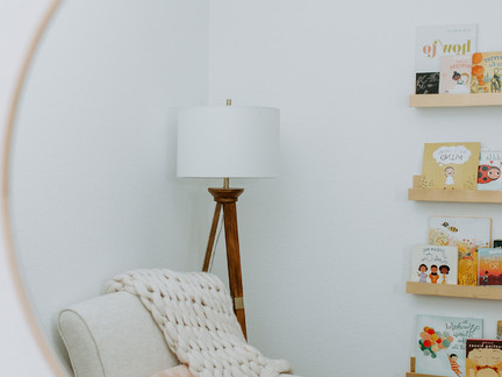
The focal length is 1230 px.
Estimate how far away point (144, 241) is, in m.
4.468
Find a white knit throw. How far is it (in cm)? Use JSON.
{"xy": [203, 332], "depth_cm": 439.1}
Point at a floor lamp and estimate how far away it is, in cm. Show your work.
Position in the image: (226, 161)
Edge pixels: (228, 100), (244, 333)
Size in the image = √((244 - 228)² + (333 - 100)²) = 234 px
Actual size ≈ 82.6 cm
Depth = focal length × actual size / size in the image = 1230 × 82.6 / 234 = 434.2 cm
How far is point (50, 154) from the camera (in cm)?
457.8
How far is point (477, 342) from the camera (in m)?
4.063
